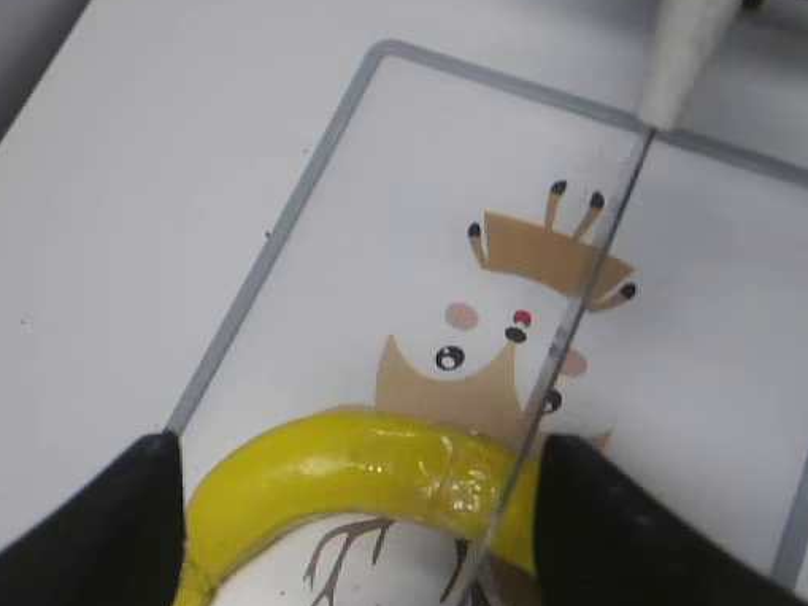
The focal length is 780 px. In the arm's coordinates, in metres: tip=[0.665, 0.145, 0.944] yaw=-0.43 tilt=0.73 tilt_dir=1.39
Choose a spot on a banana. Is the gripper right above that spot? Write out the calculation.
Banana: pixel (338, 467)
Going straight down, the gripper lands at: (440, 534)
Error right in the image ≈ -0.033 m
Error up in the image ≈ 0.020 m
Image right, in the arm's axes = (cos(yaw), sin(yaw)) = (cos(-0.43), sin(-0.43)) = (0.909, -0.417)
Image up, in the arm's axes = (-sin(yaw), cos(yaw)) = (0.417, 0.909)
Move = error right × image right + error up × image up = -0.033 × (0.909, -0.417) + 0.020 × (0.417, 0.909) = (-0.022, 0.032) m
Target = tip + move = (0.665, 0.145) + (-0.022, 0.032) = (0.643, 0.177) m
Length of the move = √((-0.022)² + 0.032²) = 0.039 m
Lined up (within 0.02 m)? 0.039 ≥ 0.02, so no
